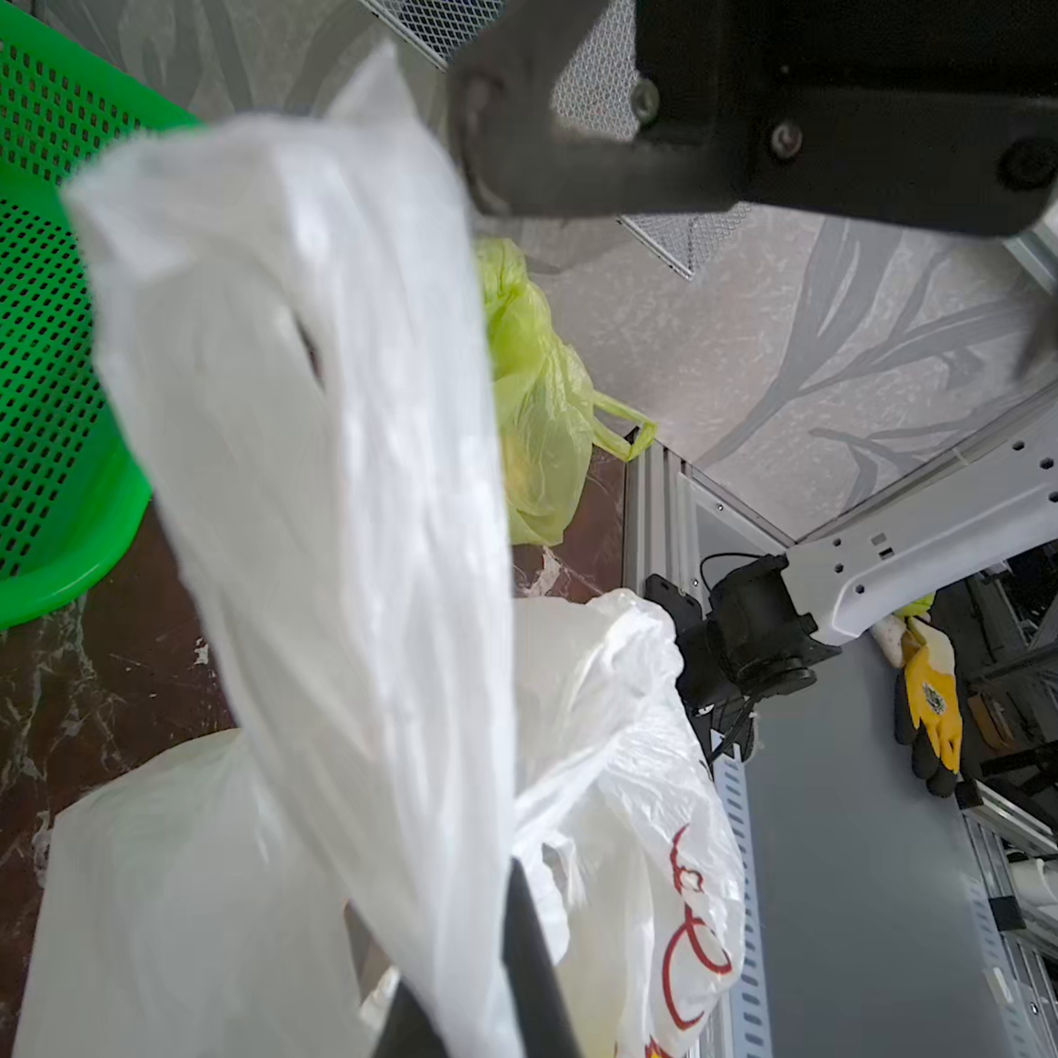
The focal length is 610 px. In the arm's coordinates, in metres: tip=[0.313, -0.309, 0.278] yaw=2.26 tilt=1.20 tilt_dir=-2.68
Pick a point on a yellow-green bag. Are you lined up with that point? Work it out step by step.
Yellow-green bag: at (548, 399)
Where the gripper would land if lowered straight down: (188, 1001)
Offset right in the image ≈ 0.130 m
Offset up in the image ≈ 0.324 m
Image right, in the arm's axes = (cos(yaw), sin(yaw)) = (cos(2.26), sin(2.26)) = (-0.636, 0.772)
Image up, in the arm's axes = (-sin(yaw), cos(yaw)) = (-0.772, -0.636)
Move = offset right × image right + offset up × image up = 0.130 × (-0.636, 0.772) + 0.324 × (-0.772, -0.636) = (-0.333, -0.106) m
New position = tip + move = (0.313, -0.309) + (-0.333, -0.106) = (-0.020, -0.415) m
Distance to move = √((-0.333)² + (-0.106)²) = 0.349 m
Lined up (within 0.02 m)? 0.349 ≥ 0.02, so no
